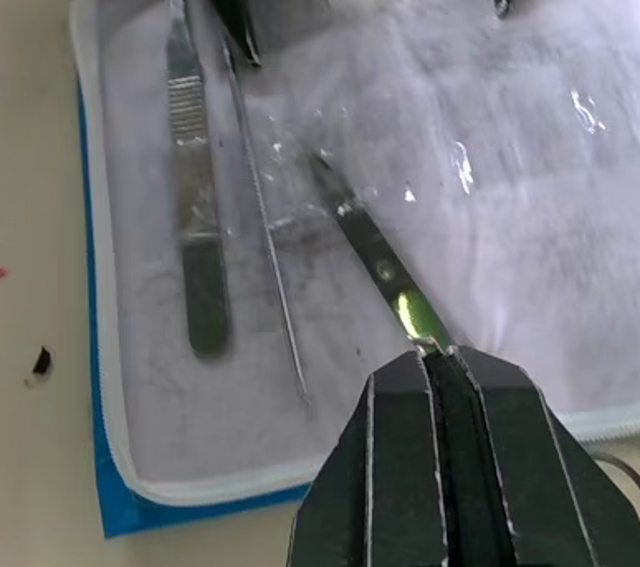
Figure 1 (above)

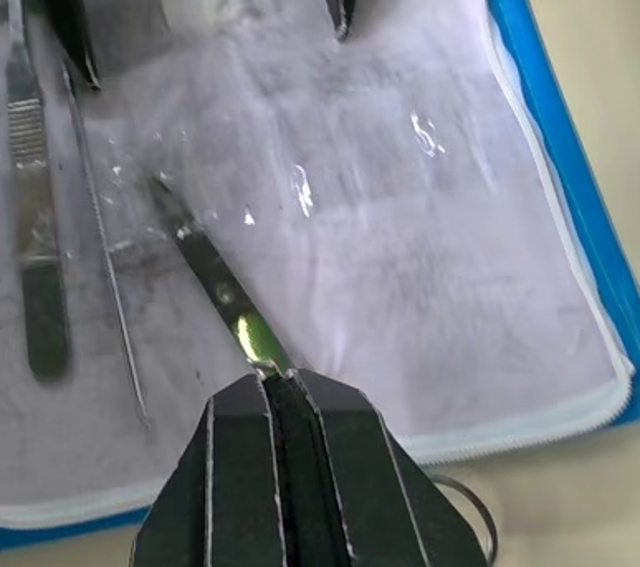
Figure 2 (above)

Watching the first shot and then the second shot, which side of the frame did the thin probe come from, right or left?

right

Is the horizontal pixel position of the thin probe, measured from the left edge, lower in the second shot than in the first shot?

yes

